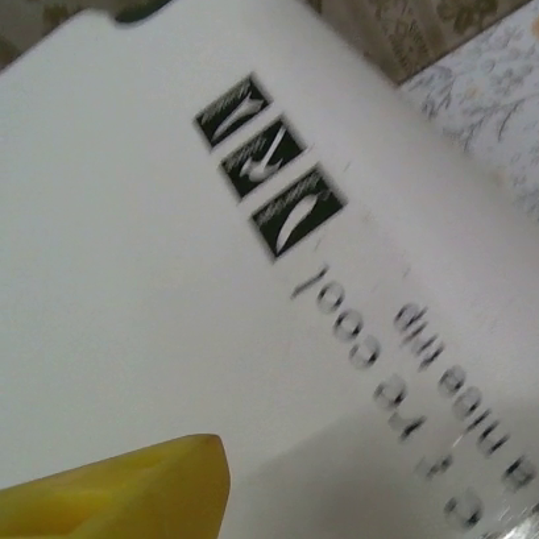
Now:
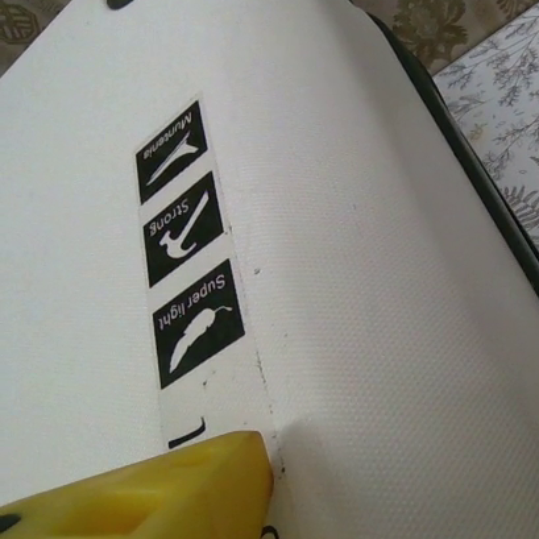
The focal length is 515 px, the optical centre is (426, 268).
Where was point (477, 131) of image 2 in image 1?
hidden
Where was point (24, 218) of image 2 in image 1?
[31, 195]
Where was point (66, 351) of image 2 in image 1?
[104, 287]
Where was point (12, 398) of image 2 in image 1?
[47, 333]
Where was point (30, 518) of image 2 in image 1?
on the gripper
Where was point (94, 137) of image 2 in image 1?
[105, 128]
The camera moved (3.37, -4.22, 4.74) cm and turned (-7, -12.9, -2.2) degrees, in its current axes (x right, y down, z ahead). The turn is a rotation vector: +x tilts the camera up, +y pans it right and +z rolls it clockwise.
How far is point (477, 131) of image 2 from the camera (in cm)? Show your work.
Match in image 1: hidden, so can't triangulate
Depth ≈ 37.9 cm
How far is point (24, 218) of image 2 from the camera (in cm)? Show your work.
Match in image 1: (31, 195)
Lens distortion: too large to triangulate
Depth ≈ 17.6 cm
